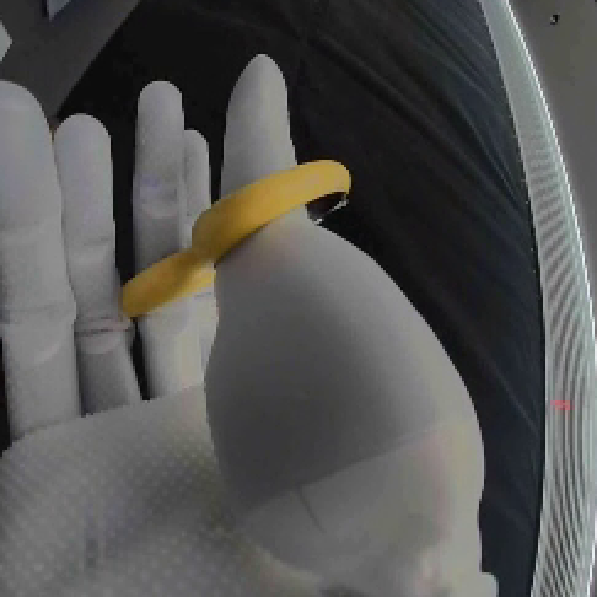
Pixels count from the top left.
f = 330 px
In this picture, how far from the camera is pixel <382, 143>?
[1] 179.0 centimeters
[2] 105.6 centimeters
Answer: [2]
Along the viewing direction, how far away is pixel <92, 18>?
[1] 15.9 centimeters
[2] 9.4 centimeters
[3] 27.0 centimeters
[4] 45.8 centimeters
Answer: [3]
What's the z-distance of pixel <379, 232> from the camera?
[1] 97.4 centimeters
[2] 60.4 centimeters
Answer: [1]
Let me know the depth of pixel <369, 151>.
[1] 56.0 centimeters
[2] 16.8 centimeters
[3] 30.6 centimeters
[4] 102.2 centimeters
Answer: [4]
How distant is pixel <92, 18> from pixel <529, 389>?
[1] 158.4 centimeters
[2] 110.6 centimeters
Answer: [1]
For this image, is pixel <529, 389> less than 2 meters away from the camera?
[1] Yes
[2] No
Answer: [1]
